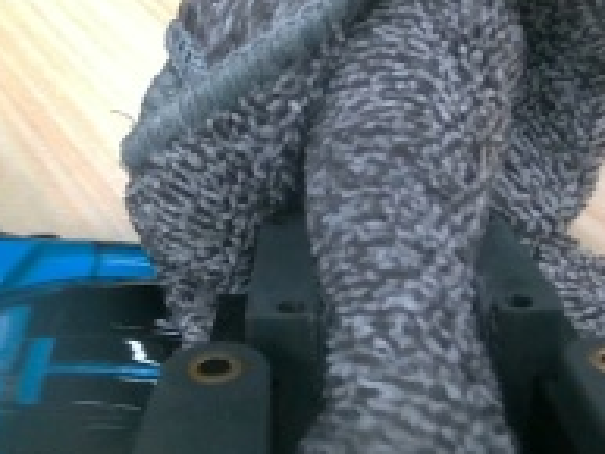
What depth would a depth sensor at the camera report for the spot at pixel x=105, y=23, in cm? Digits only.
20.9
What's the camera's distance to the grey cloth near x=393, y=158, in cm? Digits only.
7.5
the depth at the spot at pixel x=173, y=439, in cm? Digits only.
5.7
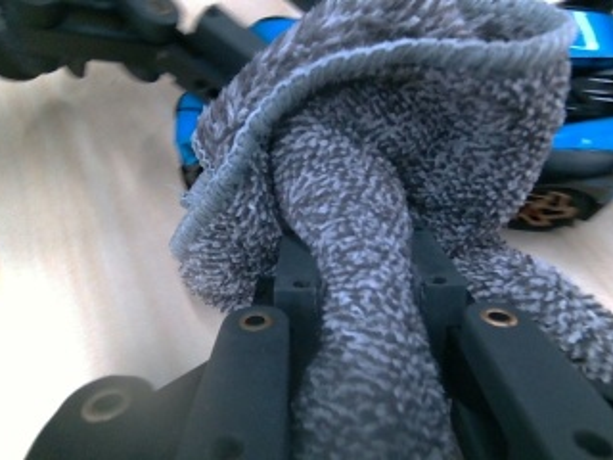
What depth would a depth sensor at the camera report for the bunched cloth near x=372, y=190, in cm? Digits only.
7.9
What's the camera's distance to the car near x=596, y=91, in cm? Digits only.
10.7
the depth at the spot at pixel x=31, y=83, in cm? Digits only.
20.7
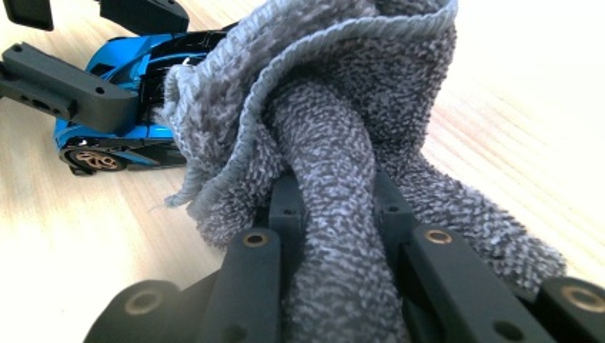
What depth would a depth sensor at the camera report for the grey terry-cloth rag near x=341, y=177, in cm? Digits only.
7.4
What's the camera's distance to the spot at pixel x=572, y=113, in cm? Digits only.
12.4
the depth at the spot at pixel x=140, y=225, in cm? Digits only.
13.4
